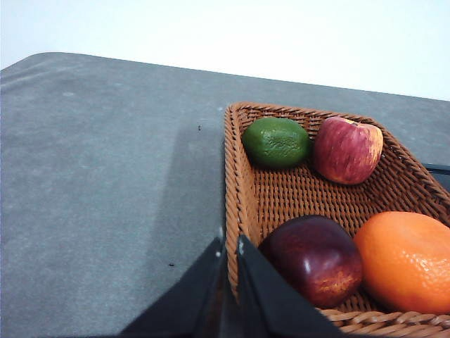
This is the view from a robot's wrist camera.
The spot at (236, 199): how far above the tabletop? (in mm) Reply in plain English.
The spot at (236, 199) is 66 mm above the tabletop.
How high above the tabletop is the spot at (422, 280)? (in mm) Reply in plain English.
Measured up from the tabletop, the spot at (422, 280) is at 61 mm.
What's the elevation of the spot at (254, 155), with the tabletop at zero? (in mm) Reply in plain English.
Relative to the tabletop, the height of the spot at (254, 155) is 35 mm.
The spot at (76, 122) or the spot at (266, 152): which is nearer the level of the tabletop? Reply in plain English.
The one that's lower is the spot at (76, 122).
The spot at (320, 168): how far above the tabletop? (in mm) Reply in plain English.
The spot at (320, 168) is 33 mm above the tabletop.
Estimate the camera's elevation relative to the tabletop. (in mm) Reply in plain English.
The lens's height over the tabletop is 208 mm.
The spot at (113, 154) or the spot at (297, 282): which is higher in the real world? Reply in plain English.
Of the spot at (113, 154) and the spot at (297, 282), the spot at (297, 282) is higher.
